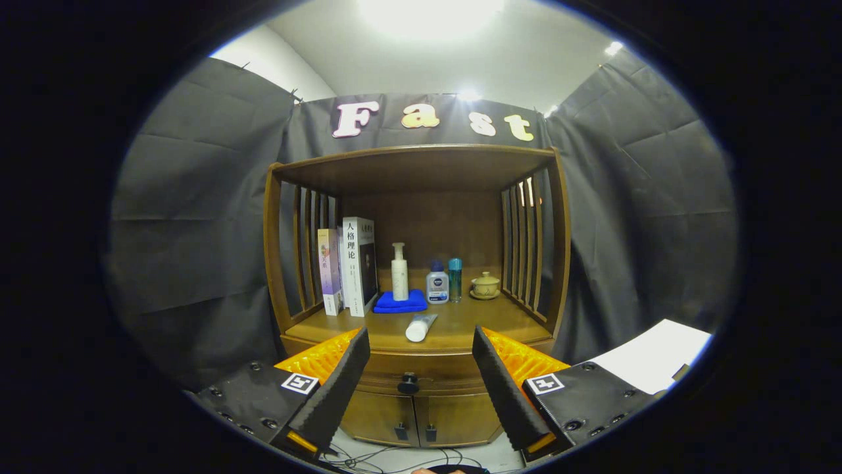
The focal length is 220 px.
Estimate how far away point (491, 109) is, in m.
1.35
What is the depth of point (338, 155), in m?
0.33
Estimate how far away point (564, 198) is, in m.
0.30
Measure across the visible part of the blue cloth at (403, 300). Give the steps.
Actual size: about 12.6 cm
Opposite edges: (376, 303), (425, 299)
Apparent size = sqrt((425 - 376)^2 + (303 - 299)^2) = 49 px
